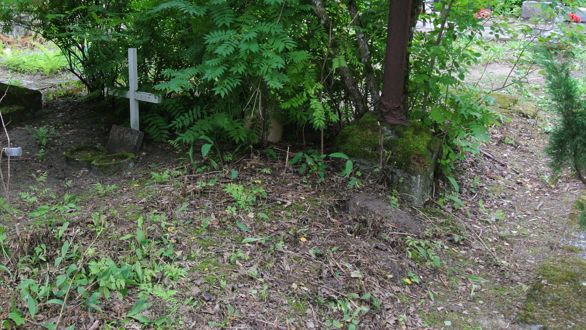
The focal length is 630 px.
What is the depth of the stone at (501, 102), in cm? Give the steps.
Opposite edges: (489, 95), (518, 99)
Real size ≈ 30.8 cm
Size in pixels = √((518 - 489)² + (99 - 95)²) = 29 px
Depth = focal length · real size / size in pixels = 630 · 30.8 / 29 = 669.1 cm
